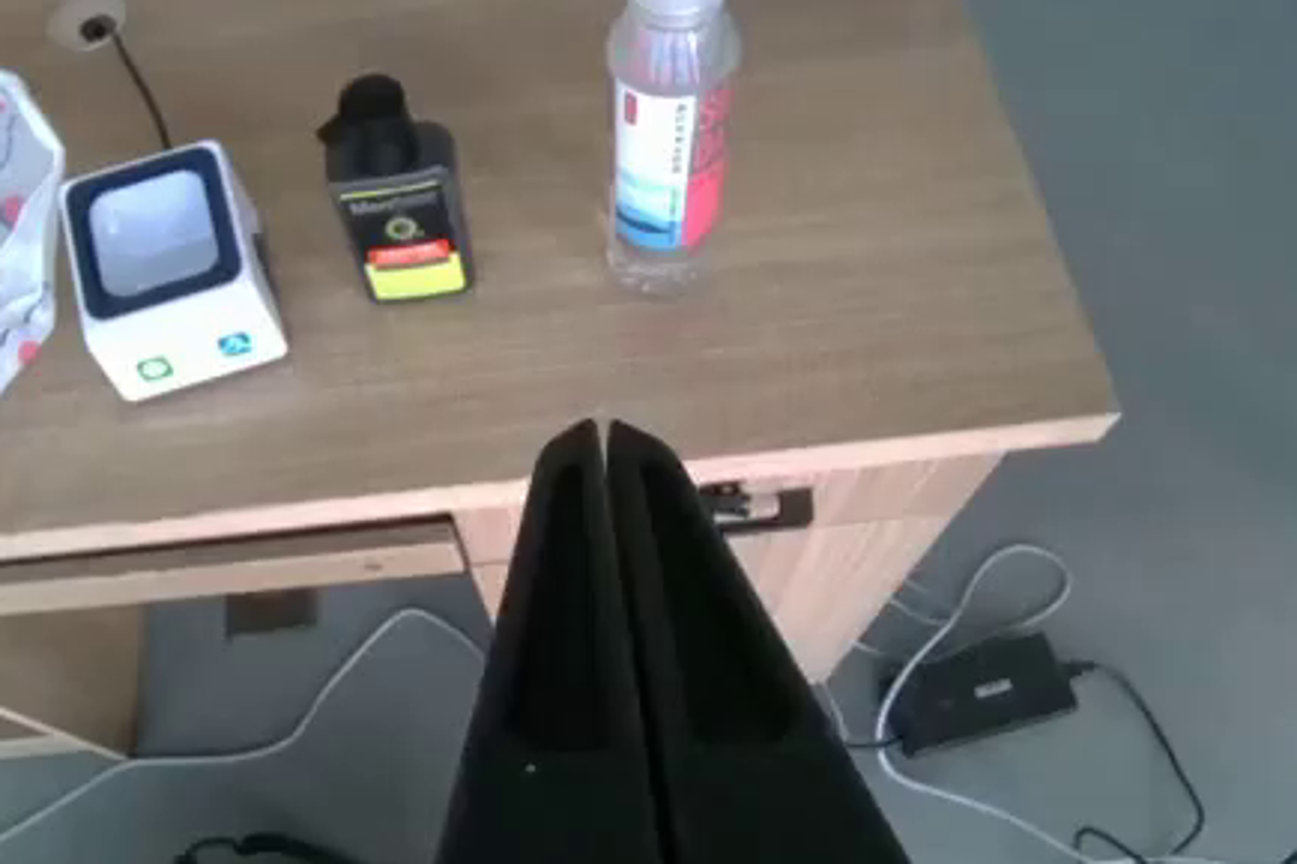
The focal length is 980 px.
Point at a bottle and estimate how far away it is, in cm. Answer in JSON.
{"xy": [676, 40], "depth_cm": 39.9}
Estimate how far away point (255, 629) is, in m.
1.274
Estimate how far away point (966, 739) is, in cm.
119.9
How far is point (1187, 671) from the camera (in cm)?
121.5
